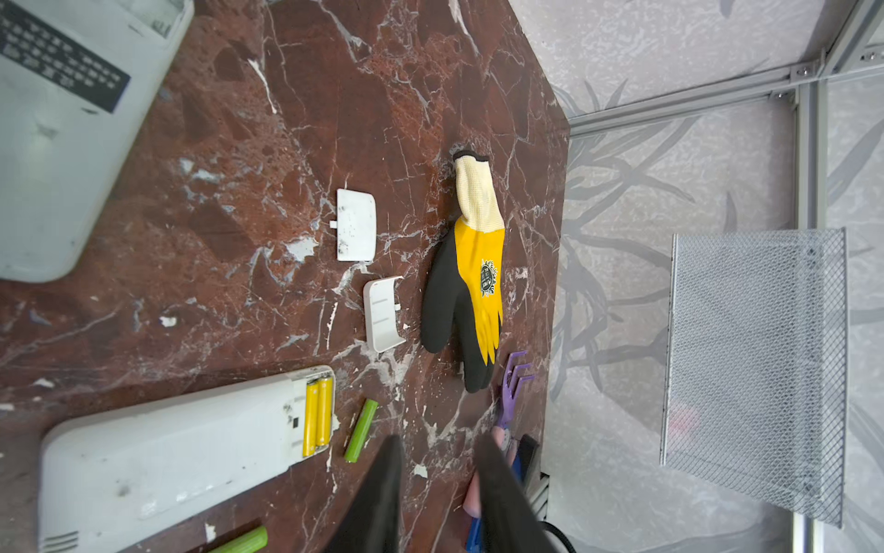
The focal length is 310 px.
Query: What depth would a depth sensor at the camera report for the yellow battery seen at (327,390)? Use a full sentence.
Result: Looking through the camera, the yellow battery seen at (327,390) is about 0.212 m away.
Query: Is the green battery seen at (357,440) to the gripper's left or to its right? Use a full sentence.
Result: The side of the gripper that the green battery seen at (357,440) is on is the left.
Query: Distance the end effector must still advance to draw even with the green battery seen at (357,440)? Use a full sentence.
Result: The remaining forward travel before the fingers are even with the green battery seen at (357,440) is 0.101 m.
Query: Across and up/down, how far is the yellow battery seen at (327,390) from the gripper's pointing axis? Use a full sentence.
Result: To center the yellow battery seen at (327,390) on the tool axis, the gripper moves 0.075 m to the left and 0.073 m down.
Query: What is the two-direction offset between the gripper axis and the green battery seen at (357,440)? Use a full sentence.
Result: In the end effector's frame, pointing the fingers straight at the green battery seen at (357,440) calls for a shift of 0.062 m to the left and 0.128 m down.
